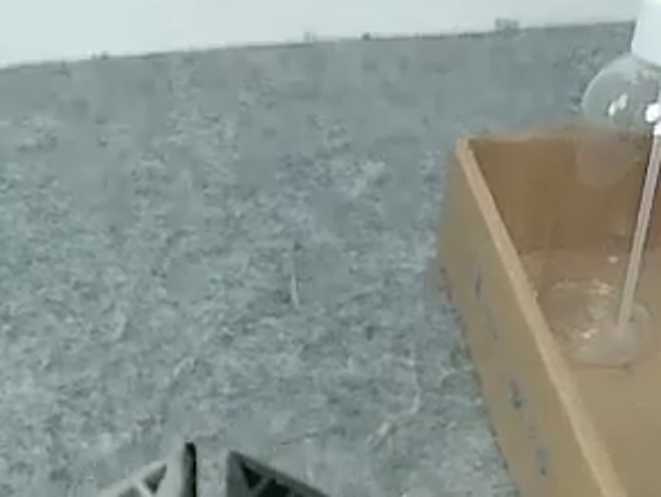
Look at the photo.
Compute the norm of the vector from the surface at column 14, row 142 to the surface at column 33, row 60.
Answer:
6.8 centimeters.
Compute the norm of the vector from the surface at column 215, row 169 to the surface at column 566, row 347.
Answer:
16.2 centimeters.
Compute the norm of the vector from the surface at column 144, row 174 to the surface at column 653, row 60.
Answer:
21.4 centimeters.
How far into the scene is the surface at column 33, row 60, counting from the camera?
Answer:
48.2 centimeters.
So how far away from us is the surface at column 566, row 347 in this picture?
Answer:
34.0 centimeters.
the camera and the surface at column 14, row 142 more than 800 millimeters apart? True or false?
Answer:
False.
